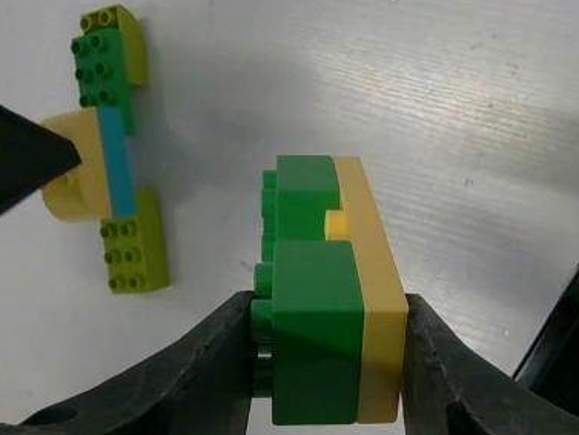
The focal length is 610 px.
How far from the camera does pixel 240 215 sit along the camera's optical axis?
364 millimetres

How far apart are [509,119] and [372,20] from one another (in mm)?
91

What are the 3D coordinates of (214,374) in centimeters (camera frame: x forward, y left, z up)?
(10.2, 1.2, -2.6)

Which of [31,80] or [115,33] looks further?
[31,80]

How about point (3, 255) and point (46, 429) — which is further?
point (3, 255)

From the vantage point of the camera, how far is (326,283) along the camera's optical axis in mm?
136

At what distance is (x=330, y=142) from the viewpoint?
1.092ft

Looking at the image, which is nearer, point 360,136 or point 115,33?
point 360,136

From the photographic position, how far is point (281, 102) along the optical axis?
0.347m

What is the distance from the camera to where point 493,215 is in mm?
290

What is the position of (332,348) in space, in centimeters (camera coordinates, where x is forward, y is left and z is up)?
(12.8, -0.9, -2.8)

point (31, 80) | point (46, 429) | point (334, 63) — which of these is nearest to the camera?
point (46, 429)

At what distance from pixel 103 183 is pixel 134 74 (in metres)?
0.076

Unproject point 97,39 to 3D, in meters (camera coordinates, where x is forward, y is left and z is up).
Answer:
(0.376, 0.114, 0.107)

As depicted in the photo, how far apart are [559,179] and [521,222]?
2.7cm

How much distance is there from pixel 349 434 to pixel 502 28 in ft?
0.752

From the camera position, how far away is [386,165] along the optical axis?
1.041 feet

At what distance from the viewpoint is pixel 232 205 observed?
36.6cm

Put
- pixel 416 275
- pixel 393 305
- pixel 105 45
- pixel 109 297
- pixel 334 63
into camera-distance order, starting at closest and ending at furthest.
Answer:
pixel 393 305 < pixel 416 275 < pixel 334 63 < pixel 105 45 < pixel 109 297

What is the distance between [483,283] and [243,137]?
162mm

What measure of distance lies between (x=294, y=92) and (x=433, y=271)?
0.416 feet

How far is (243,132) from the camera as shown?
1.183 feet

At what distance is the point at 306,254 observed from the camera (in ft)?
0.490
